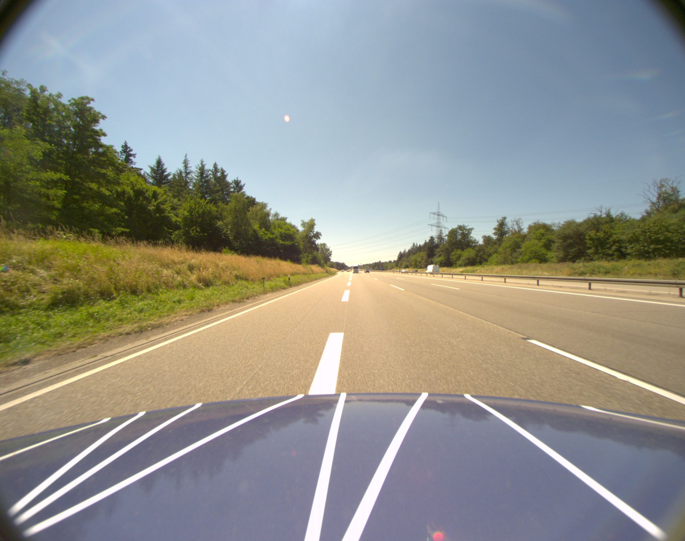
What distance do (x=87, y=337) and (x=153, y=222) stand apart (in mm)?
29166

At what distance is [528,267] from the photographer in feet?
166

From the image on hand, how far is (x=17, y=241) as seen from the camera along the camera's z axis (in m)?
6.87

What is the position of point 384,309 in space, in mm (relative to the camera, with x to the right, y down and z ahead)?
(1600, 1418, 9495)

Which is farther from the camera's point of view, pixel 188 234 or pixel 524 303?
pixel 188 234

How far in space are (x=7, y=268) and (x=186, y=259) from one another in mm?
7761

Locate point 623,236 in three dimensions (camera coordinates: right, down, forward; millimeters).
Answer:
(51322, -6739, 44127)

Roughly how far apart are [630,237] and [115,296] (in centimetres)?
6936

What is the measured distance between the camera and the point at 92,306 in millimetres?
6877

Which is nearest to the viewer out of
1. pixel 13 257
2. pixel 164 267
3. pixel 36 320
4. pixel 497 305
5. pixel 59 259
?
pixel 36 320

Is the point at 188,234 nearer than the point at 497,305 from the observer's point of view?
No

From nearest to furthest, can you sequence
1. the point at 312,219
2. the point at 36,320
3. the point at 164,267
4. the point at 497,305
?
the point at 36,320 < the point at 497,305 < the point at 164,267 < the point at 312,219

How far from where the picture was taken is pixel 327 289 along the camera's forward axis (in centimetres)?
1950

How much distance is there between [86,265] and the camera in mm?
7843

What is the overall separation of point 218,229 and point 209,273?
2872cm

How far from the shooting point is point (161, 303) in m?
8.55

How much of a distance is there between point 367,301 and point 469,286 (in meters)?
10.9

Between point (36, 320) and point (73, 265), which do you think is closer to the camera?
point (36, 320)

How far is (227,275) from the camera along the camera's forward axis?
14.6m

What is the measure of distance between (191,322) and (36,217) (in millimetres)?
19240

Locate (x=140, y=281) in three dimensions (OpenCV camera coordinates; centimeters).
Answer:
(-749, 30, 885)

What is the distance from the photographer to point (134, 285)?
843 centimetres

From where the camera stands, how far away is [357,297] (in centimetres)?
1345
